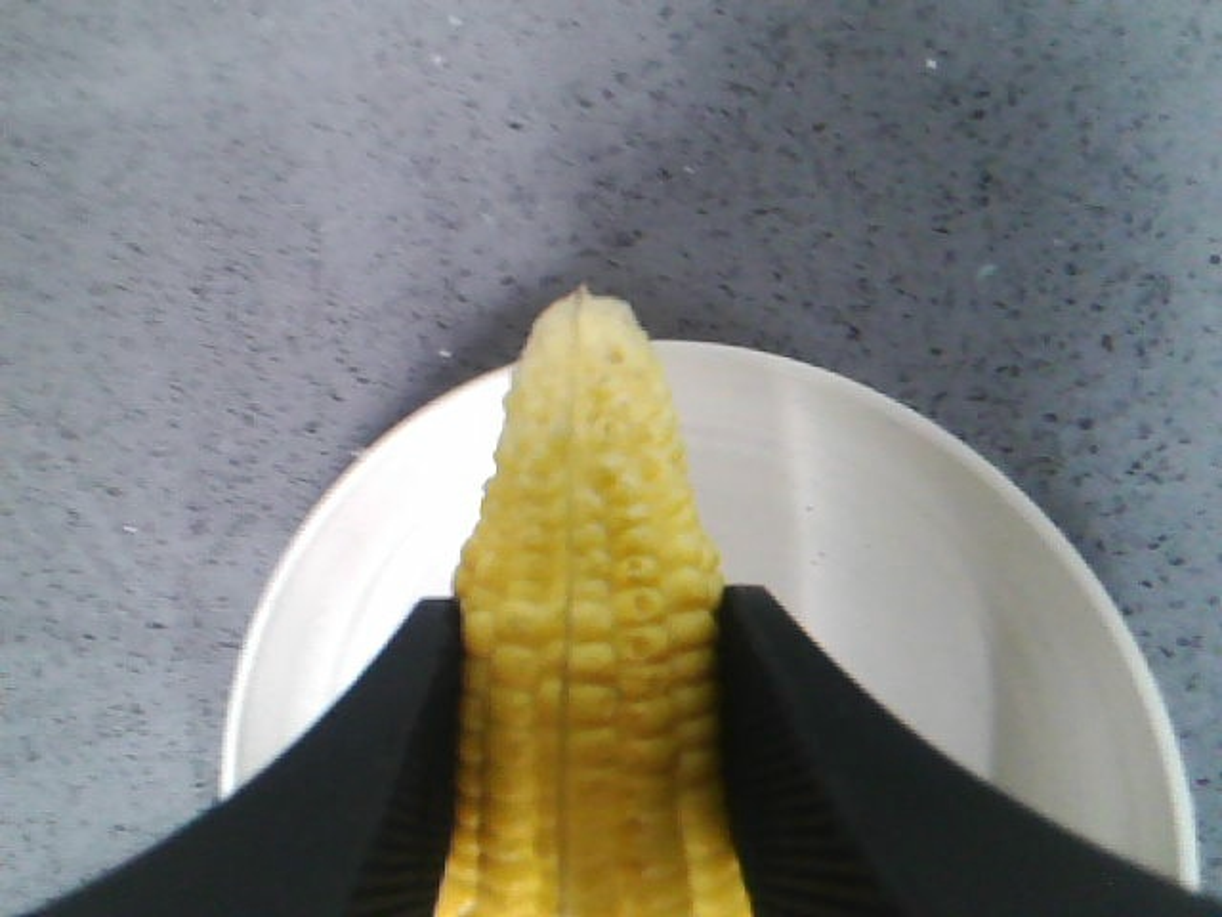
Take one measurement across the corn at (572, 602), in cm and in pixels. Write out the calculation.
Actual size: about 3.0 cm
Endpoints: (461, 602), (715, 602)
Size in the image = 715 - 461 = 254 px
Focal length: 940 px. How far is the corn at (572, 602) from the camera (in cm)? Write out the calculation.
Distance = focal length * actual size / size in the image = 940 * 3.0 / 254 = 11.1 cm
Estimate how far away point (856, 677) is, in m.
0.200
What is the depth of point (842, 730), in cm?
8.1
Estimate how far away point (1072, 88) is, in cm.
20.2
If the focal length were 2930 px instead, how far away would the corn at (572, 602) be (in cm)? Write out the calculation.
Distance = focal length * actual size / size in the image = 2930 * 3.0 / 254 = 34.6 cm
